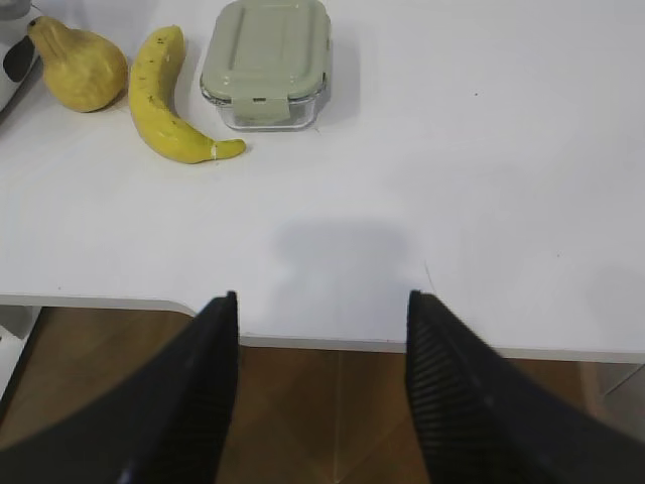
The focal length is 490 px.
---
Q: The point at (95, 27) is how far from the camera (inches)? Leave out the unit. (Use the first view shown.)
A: 22.0
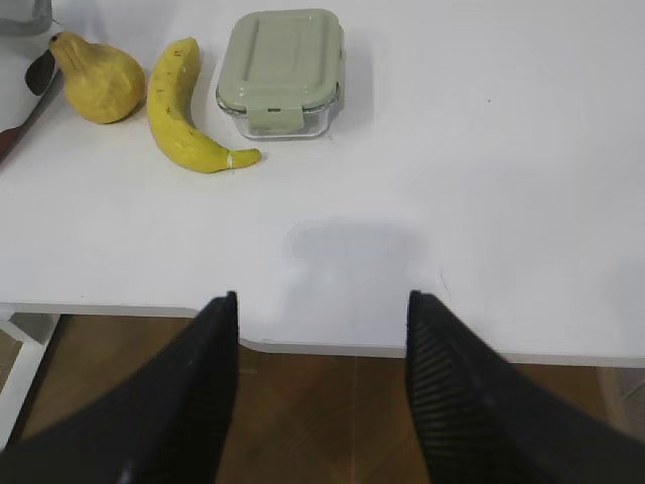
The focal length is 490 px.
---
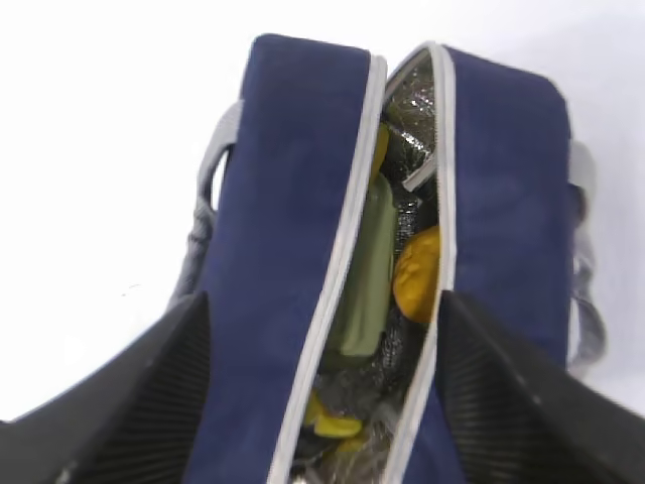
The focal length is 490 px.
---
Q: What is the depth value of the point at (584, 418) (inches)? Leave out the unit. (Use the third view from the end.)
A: 2.8
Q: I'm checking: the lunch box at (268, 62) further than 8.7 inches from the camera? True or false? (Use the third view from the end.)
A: true
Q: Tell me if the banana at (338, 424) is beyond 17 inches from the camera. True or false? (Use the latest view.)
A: false
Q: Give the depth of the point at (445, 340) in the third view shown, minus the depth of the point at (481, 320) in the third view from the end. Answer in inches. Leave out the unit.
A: -8.9
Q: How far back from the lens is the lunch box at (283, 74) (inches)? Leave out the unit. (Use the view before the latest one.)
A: 16.4
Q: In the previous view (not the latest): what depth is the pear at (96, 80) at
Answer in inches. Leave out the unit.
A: 17.5
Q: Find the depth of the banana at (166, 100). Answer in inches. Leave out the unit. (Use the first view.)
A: 17.7
